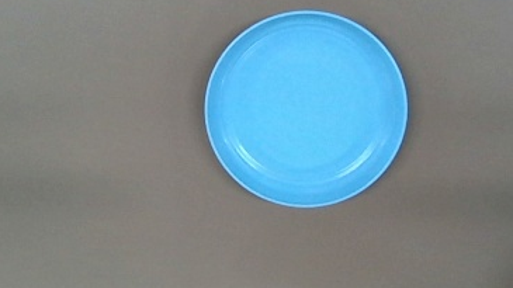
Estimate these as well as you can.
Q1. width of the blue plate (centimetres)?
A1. 19.9 cm

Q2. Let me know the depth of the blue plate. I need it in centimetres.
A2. 54.8 cm

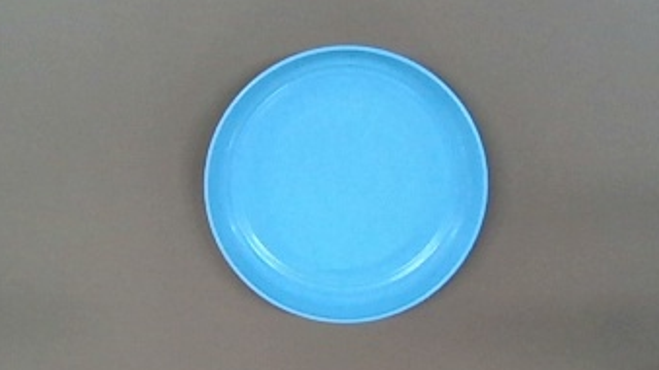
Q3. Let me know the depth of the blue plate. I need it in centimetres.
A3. 54.1 cm

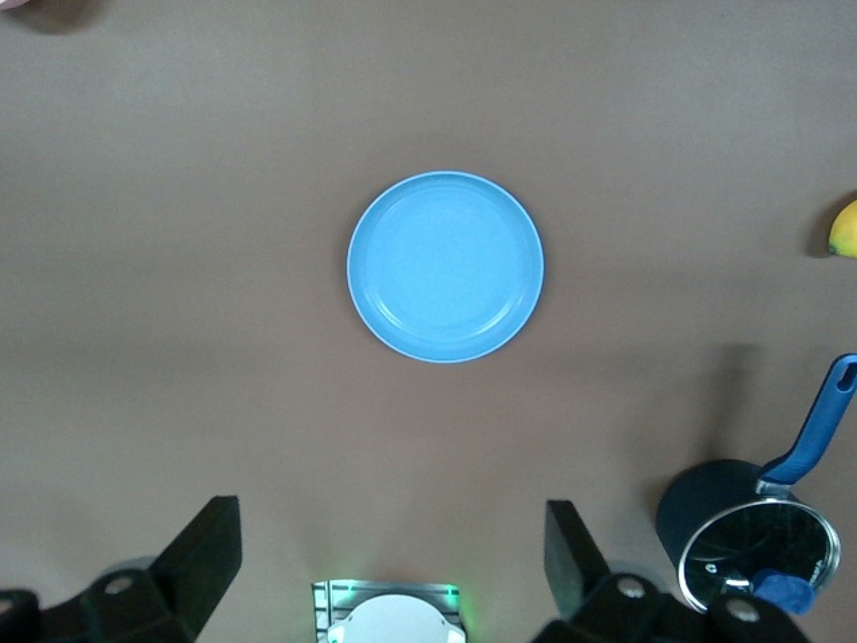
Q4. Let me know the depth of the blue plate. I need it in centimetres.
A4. 53.6 cm

